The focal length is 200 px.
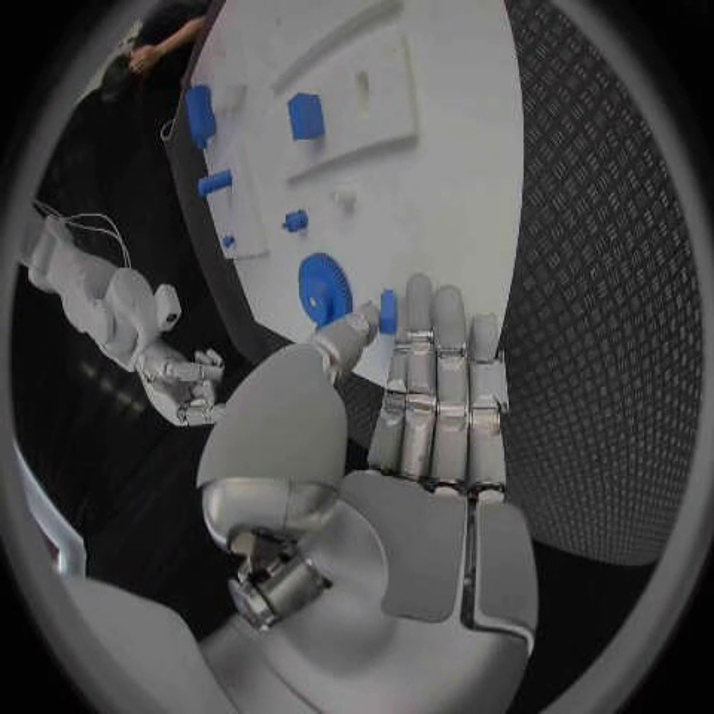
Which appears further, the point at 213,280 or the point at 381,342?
the point at 213,280

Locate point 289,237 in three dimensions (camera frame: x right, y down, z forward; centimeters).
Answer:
(-7.1, -9.5, 18.0)

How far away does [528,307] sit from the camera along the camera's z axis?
0.089m

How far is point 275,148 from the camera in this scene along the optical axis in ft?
0.423

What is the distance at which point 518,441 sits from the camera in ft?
0.427

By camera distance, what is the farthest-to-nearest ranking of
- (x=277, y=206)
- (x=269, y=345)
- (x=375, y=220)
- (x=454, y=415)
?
(x=269, y=345) → (x=277, y=206) → (x=375, y=220) → (x=454, y=415)

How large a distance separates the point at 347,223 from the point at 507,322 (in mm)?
119

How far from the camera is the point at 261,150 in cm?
14.0

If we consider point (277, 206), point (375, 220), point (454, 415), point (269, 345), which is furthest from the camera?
point (269, 345)

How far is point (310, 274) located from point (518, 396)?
0.182 meters

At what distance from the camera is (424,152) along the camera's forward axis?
0.080 meters

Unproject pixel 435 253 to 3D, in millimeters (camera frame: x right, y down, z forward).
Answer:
(43, -48, 107)

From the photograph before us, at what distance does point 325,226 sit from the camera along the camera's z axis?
0.147 metres

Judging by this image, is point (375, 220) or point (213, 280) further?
point (213, 280)

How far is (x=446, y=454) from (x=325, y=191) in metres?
0.155

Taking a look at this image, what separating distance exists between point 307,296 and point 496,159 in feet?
0.531

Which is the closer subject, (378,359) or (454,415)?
(454,415)

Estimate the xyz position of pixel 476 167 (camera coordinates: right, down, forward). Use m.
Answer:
(0.055, -0.072, 0.071)

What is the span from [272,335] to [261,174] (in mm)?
243

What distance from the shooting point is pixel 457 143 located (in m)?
0.070

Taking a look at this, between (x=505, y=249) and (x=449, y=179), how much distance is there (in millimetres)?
40

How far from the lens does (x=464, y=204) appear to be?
0.083m

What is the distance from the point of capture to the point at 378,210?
0.374 feet
